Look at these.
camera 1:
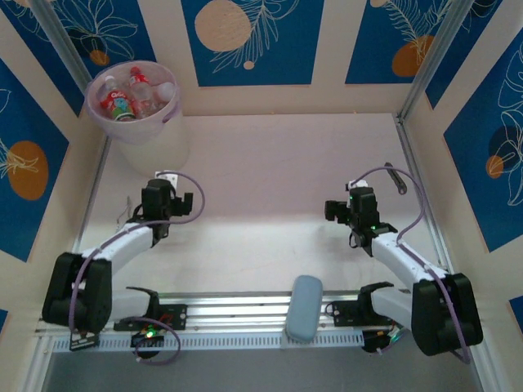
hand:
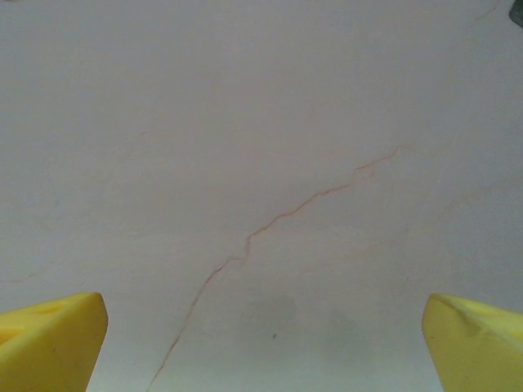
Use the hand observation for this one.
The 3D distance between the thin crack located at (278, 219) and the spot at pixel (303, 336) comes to 6 cm.
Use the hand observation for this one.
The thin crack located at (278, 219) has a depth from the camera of 17 cm.
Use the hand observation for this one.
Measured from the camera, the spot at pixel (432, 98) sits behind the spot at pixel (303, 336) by 5 cm.
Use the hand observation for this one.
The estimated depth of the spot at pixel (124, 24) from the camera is 23 cm.
